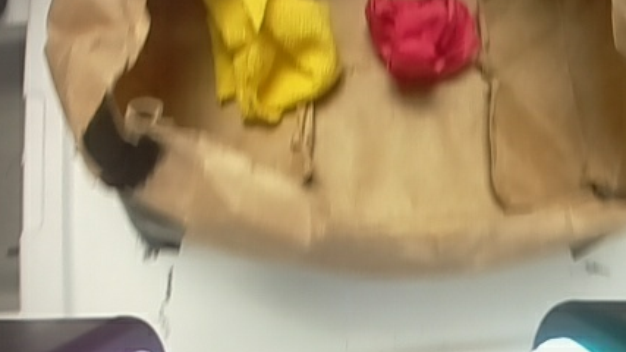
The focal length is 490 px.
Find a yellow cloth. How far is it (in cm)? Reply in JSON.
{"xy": [269, 40], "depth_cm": 24.0}
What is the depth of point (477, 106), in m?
0.274
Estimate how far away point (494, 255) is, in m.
0.143
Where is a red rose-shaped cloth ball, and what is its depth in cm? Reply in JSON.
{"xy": [421, 35], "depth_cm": 23.8}
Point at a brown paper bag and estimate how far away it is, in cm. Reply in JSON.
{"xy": [374, 238], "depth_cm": 13.6}
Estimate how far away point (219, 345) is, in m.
0.256
